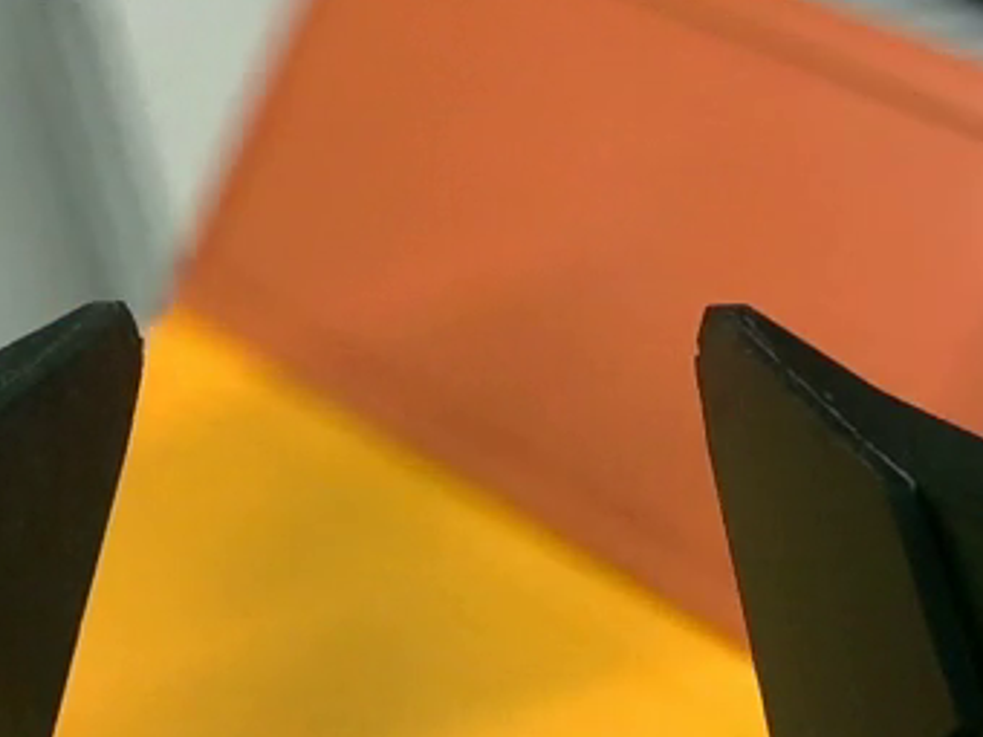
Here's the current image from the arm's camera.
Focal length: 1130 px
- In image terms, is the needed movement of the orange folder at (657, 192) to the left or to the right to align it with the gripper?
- left
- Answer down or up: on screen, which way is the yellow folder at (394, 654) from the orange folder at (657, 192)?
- down
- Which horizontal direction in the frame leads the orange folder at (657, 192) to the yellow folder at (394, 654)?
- left
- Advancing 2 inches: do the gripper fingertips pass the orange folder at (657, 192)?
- no
